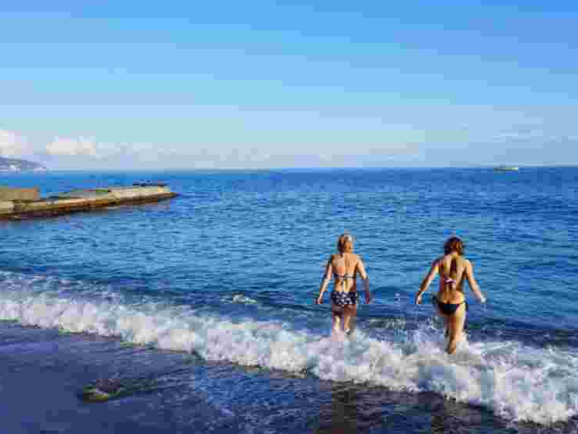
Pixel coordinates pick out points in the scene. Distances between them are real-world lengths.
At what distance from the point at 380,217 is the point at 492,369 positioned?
29730 mm

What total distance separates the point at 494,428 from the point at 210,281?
10896 mm

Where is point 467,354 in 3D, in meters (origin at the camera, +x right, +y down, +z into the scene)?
(3.16, 2.43, 9.21)

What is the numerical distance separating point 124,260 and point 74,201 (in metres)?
27.4

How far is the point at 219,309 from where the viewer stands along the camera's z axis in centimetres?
1268

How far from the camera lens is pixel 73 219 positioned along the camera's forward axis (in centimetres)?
3825

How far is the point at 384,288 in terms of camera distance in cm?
1532

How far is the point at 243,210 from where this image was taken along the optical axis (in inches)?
1844

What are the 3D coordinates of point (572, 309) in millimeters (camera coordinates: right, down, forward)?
(6975, 2291, 12901)

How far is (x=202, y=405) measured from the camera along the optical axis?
6.95 metres

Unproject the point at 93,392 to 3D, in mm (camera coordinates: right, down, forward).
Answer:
(-2783, 2495, 7188)

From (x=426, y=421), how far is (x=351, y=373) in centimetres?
172

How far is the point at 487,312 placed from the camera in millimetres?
12631

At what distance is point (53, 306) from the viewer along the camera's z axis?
1213 cm

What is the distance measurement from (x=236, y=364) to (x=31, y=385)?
320 centimetres

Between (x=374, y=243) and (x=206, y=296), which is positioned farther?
(x=374, y=243)

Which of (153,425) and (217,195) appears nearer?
(153,425)

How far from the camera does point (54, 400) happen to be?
692cm

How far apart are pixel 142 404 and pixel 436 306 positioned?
195 inches

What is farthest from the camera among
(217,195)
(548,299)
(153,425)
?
(217,195)

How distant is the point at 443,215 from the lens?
38657 millimetres

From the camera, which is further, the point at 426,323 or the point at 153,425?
the point at 426,323

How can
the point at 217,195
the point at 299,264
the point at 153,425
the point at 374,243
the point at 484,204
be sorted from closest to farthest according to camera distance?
the point at 153,425 < the point at 299,264 < the point at 374,243 < the point at 484,204 < the point at 217,195
